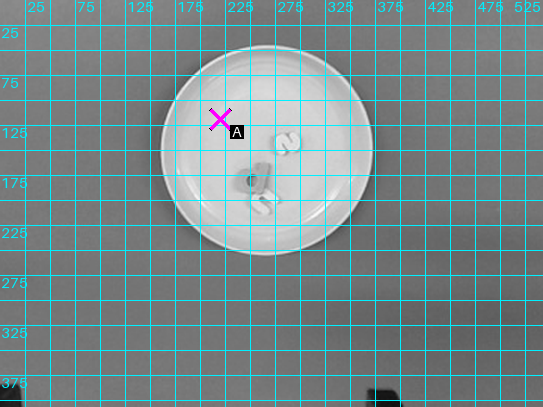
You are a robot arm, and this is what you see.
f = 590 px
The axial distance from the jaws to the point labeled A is 40.8 cm.
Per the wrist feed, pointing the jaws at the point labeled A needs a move up.
